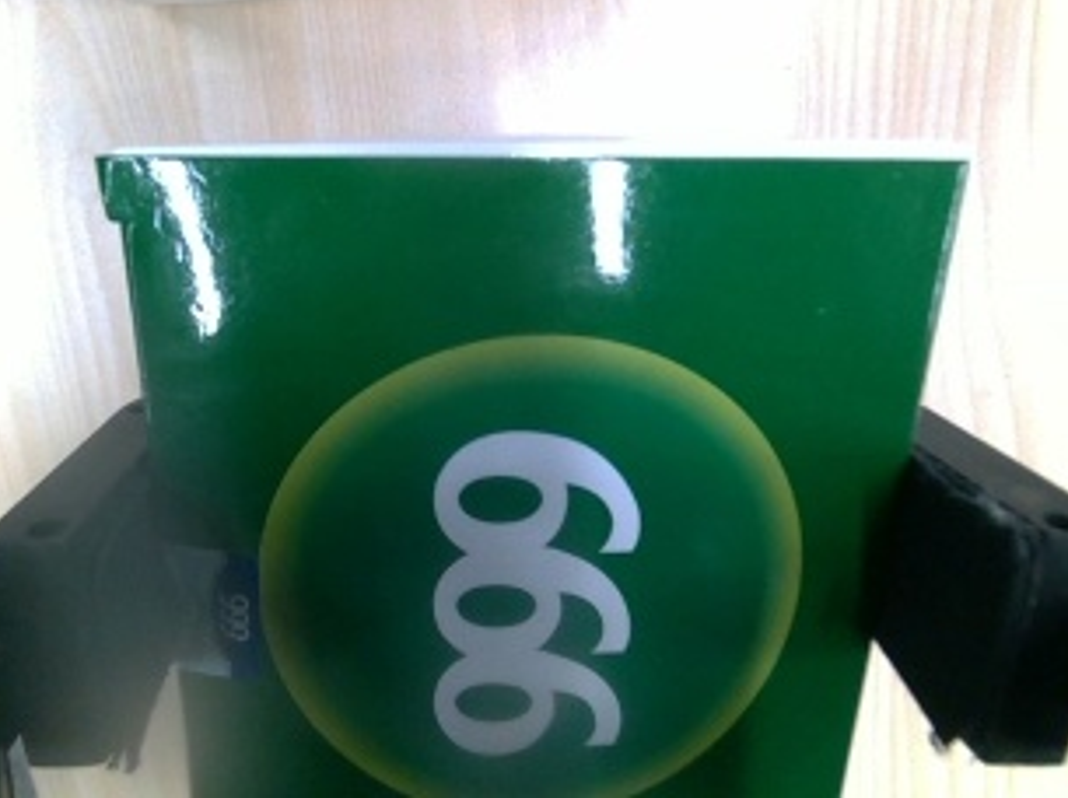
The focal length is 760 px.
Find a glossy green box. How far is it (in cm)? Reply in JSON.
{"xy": [537, 362], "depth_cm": 7.2}
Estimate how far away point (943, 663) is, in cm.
7.3
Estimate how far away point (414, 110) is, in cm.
22.0
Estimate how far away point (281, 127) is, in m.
0.22
